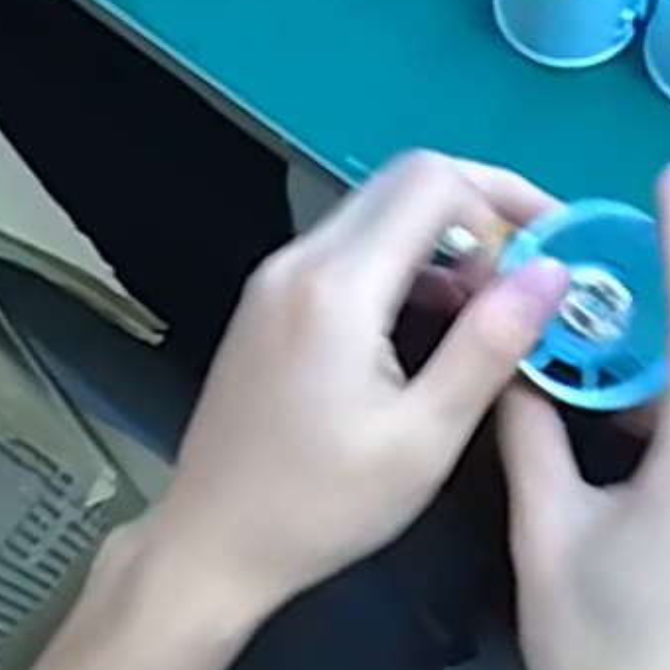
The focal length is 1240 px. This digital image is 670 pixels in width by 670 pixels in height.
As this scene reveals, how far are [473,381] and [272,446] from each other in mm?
53

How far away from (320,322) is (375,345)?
0.050ft

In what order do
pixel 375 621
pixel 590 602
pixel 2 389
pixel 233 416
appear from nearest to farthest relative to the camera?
pixel 590 602 < pixel 233 416 < pixel 2 389 < pixel 375 621

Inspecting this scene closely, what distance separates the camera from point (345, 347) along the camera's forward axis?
0.307m

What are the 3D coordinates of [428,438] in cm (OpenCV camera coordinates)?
(2.4, 2.6, 31.3)

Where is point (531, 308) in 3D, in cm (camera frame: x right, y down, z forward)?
(4.9, -0.7, 30.9)

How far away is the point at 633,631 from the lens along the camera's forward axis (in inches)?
10.99

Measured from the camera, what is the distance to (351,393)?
12.15 inches

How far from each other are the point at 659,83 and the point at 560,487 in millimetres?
203

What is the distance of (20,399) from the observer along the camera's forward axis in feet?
1.386

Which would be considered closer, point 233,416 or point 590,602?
point 590,602

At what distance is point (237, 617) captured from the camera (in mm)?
320

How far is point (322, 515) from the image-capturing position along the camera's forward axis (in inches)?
12.40

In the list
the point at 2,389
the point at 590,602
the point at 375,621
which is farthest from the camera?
the point at 375,621

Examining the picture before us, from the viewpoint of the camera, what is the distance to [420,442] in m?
0.313

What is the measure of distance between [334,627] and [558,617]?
0.987 ft

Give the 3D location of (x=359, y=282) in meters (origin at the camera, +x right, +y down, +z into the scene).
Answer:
(0.006, -0.013, 0.305)

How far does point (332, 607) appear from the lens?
583 mm

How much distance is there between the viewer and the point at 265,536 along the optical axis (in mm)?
316

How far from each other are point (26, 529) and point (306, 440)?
0.680 ft

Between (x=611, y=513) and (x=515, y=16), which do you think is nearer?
(x=611, y=513)

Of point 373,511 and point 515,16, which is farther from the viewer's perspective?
point 515,16

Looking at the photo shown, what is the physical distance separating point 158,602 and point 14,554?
0.605 ft
